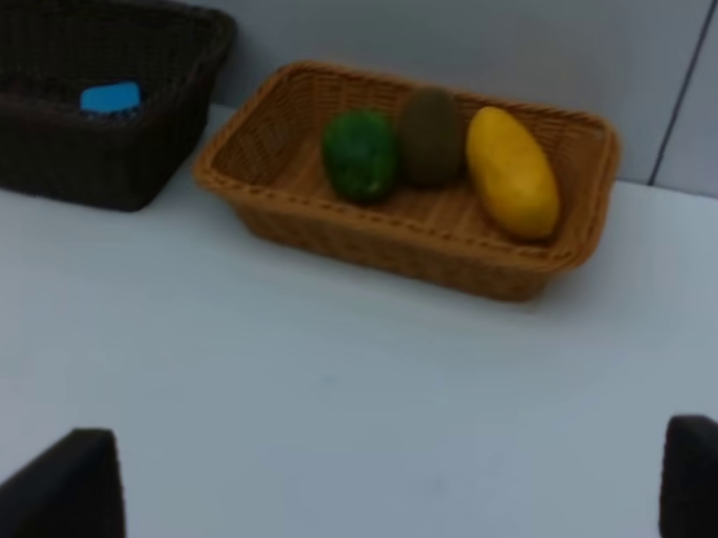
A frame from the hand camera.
From the camera's point of view, is the point at (70, 285) more than 20 centimetres away? Answer: yes
Give me the range from the camera to the point at (453, 353). I need it in cm. Reply in plain English. Answer: About 53.7 centimetres from the camera.
Please tell me the depth of the point at (347, 357) as seen from the camera. I need it in cm. Reply in plain English. Answer: It's about 53.2 centimetres away.
Which of these two is further from the camera: the point at (216, 56), the point at (293, 210)? Reply in plain English. Answer: My answer is the point at (216, 56).
The point at (415, 274) — depth (cm)? Reply in plain English. Answer: 58.2 centimetres, roughly.
From where this photo was taken, how far away is the point at (246, 402) (cm)? Reply in plain English. Answer: 50.2 centimetres from the camera.
